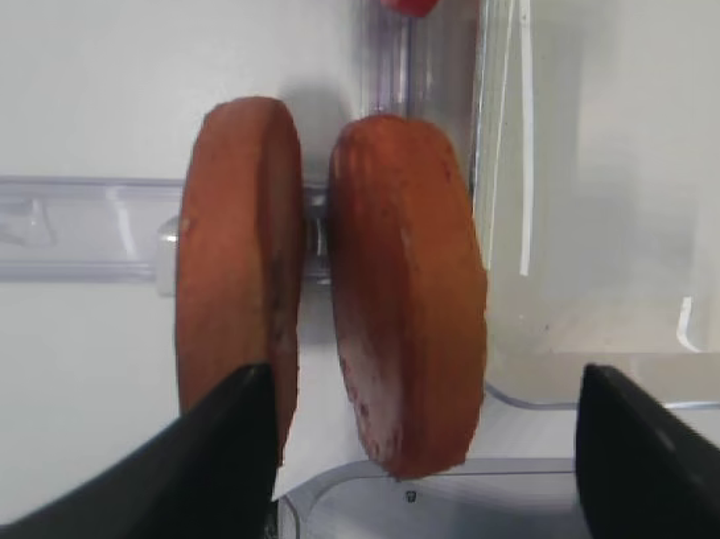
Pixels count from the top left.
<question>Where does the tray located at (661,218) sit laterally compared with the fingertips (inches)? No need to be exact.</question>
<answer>3 inches to the right to line up with the tray located at (661,218).</answer>
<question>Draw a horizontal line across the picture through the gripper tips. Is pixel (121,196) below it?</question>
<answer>No.</answer>
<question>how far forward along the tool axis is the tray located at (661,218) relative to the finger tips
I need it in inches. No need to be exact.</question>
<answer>About 5 inches, forward only.</answer>
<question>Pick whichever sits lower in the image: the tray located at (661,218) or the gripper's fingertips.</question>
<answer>The gripper's fingertips are lower in the image.</answer>
